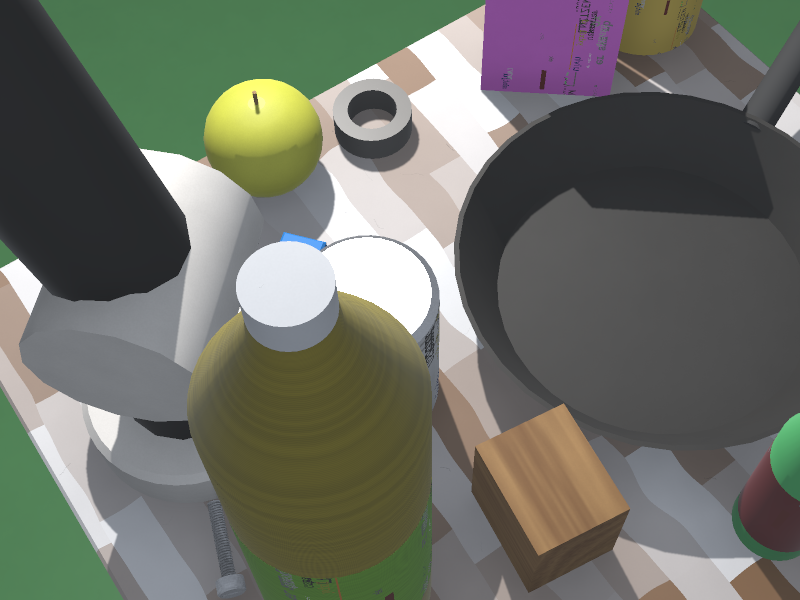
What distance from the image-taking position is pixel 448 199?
739mm

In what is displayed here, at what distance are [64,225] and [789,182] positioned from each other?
17.66 inches

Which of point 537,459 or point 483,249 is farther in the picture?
point 483,249

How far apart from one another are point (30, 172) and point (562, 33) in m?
0.401

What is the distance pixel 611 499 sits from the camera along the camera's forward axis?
0.570m

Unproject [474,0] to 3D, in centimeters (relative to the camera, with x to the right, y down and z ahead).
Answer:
(12.9, -51.7, 200.4)

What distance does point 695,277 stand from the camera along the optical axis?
0.702 metres

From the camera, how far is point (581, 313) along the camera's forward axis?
2.267 ft

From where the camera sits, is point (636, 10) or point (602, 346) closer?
point (602, 346)

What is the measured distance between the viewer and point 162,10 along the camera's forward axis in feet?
6.591

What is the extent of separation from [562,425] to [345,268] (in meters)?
0.136

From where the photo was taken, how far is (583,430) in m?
0.658

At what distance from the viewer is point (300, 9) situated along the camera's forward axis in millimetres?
2003

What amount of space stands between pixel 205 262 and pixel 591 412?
25.2 cm

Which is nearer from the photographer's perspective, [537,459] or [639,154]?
[537,459]

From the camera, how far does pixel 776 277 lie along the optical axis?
0.700 meters

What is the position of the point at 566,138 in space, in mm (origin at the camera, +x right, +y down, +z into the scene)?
(104, -101, 725)
